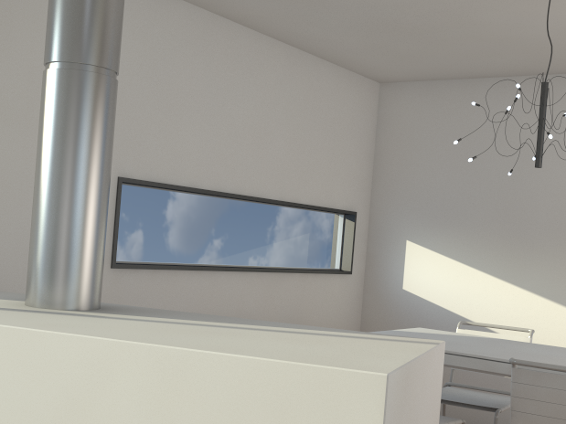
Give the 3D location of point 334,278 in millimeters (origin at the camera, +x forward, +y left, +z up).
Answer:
(5090, -324, -419)

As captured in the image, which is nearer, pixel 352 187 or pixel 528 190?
pixel 528 190

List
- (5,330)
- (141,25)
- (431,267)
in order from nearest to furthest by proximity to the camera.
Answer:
(5,330)
(141,25)
(431,267)

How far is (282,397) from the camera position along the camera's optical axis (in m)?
1.70

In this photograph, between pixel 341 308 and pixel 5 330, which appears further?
pixel 341 308

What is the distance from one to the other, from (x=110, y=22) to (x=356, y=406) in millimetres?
1427

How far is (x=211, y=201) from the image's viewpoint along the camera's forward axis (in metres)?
4.28

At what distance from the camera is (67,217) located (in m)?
2.40

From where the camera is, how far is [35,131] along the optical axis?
3.29 meters

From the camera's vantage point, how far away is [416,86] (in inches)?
207

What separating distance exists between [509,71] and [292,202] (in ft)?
4.93

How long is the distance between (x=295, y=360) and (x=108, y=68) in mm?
1189

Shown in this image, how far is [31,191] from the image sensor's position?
3.29m

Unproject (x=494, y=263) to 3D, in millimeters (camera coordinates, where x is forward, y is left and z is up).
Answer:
(4851, -1281, -313)

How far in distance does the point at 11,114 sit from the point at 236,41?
141 cm

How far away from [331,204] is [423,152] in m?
0.71

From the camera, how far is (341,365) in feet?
5.54

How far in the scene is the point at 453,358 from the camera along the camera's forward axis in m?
3.03

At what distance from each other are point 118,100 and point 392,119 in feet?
7.39

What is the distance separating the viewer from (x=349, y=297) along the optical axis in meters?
5.25

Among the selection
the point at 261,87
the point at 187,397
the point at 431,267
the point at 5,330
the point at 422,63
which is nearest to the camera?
the point at 187,397

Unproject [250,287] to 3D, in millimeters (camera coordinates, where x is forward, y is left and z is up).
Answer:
(4426, 174, -413)
